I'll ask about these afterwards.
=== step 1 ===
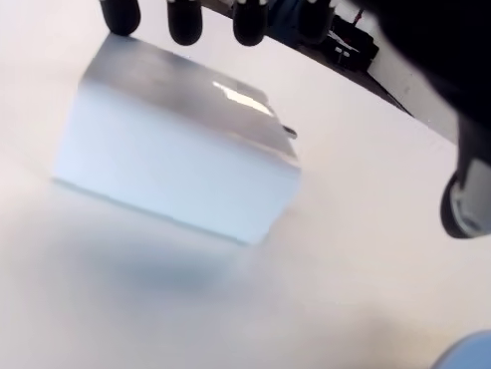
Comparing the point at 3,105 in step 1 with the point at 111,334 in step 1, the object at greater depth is the point at 3,105 in step 1.
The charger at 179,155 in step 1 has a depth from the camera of 8.0 cm.
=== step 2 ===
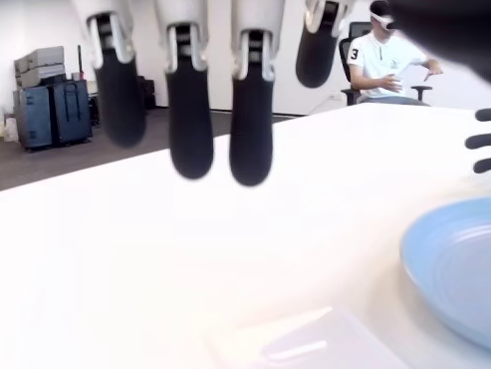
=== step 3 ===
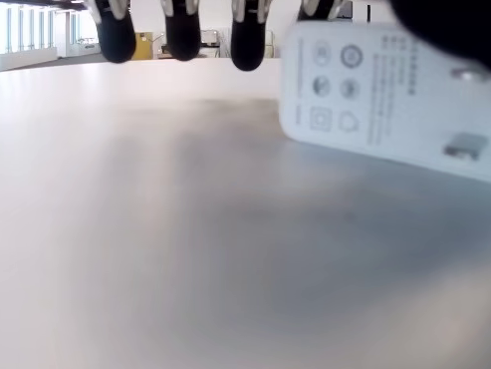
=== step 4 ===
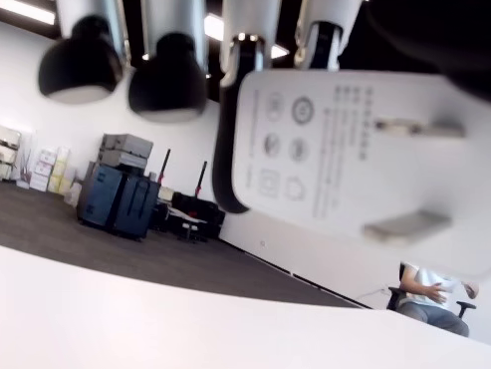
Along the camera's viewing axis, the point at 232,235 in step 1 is 9.3 cm out.
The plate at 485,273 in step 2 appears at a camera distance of 19.8 cm.
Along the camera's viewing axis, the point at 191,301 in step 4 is 53.6 cm out.
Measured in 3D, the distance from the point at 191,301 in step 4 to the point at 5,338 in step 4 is 31.7 cm.
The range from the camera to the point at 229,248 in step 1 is 9.0 cm.
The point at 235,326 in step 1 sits 7.3 cm from the camera.
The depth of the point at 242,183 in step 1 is 8.5 cm.
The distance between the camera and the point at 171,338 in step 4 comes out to 37.4 cm.
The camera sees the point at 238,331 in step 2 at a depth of 18.8 cm.
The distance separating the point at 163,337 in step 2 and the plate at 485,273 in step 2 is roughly 17.6 cm.
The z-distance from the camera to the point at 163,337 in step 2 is 18.5 cm.
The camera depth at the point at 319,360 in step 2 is 16.2 cm.
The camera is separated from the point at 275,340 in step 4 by 46.6 cm.
